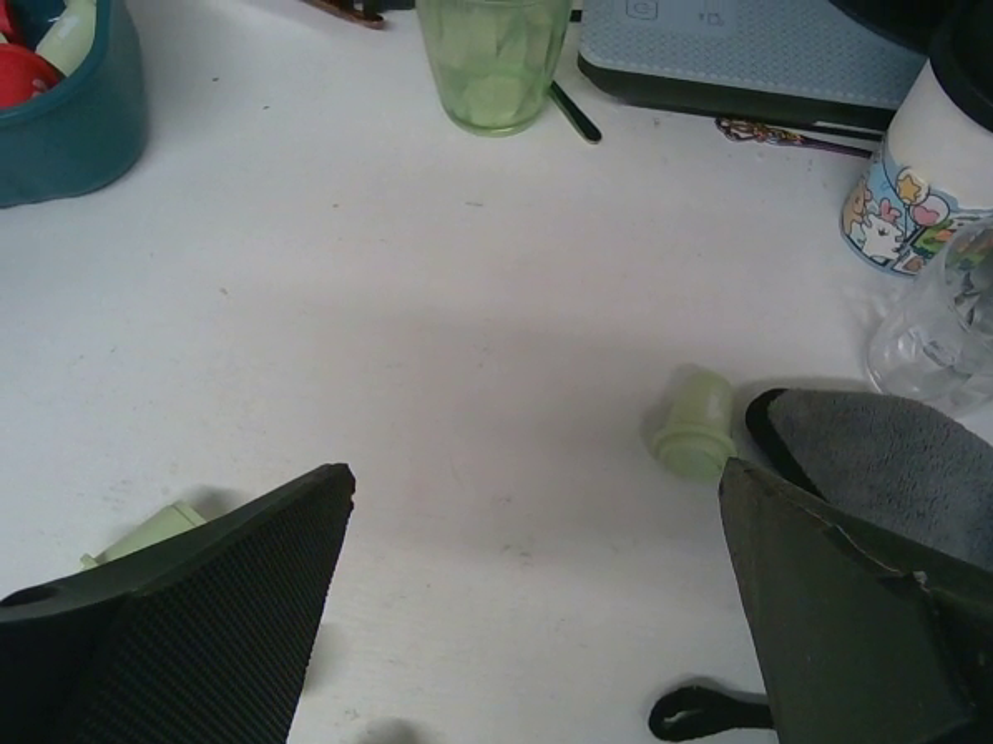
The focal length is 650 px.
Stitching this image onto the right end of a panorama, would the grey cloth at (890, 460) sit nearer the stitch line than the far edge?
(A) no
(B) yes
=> A
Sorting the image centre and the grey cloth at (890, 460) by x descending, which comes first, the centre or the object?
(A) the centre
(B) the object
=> B
